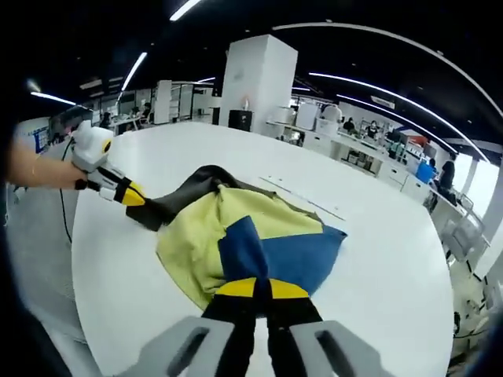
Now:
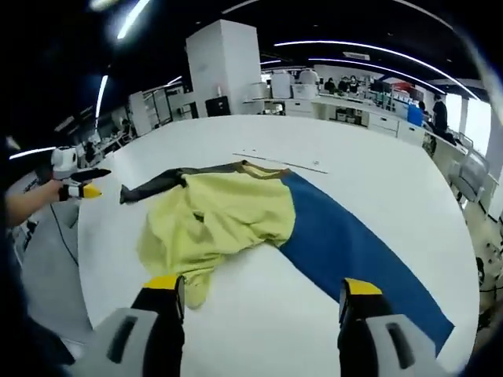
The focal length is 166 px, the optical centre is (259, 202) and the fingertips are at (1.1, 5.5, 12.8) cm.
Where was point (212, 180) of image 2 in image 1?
[244, 201]
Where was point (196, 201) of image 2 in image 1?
[229, 217]
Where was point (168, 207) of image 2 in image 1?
[199, 215]
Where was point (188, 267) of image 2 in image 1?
[217, 282]
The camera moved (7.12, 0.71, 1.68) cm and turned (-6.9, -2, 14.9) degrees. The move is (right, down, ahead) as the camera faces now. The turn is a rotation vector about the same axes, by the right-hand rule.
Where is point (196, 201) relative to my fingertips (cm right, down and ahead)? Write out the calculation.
Match in image 1: (229, 217)
Lens distortion: too large to triangulate
Depth by eye ≈ 29.1 cm
Right of the camera ≈ -11.7 cm
Down from the camera ≈ -0.1 cm
Offset = (right, down, depth) - fingertips = (-11.7, -0.1, 29.1) - (1.1, 5.5, 12.8) = (-12.8, -5.6, 16.3) cm
Is that point where the fingertips would close? no
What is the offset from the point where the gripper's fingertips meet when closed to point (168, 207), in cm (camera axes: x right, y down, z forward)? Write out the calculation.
Match in image 1: (199, 215)
Lens distortion: too large to triangulate
Depth by eye ≈ 27.7 cm
Right of the camera ≈ -17.0 cm
Down from the camera ≈ 1.1 cm
Offset = (right, down, depth) - fingertips = (-17.0, 1.1, 27.7) - (1.1, 5.5, 12.8) = (-18.1, -4.4, 14.9) cm
Is that point where the fingertips would close? no
